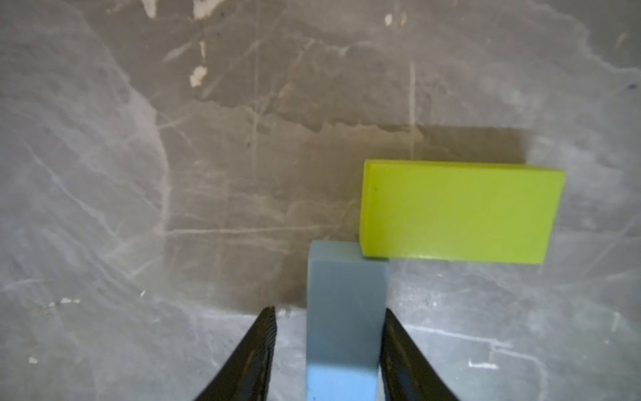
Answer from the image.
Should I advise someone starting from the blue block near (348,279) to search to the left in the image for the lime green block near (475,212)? no
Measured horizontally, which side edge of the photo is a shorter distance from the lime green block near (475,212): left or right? right
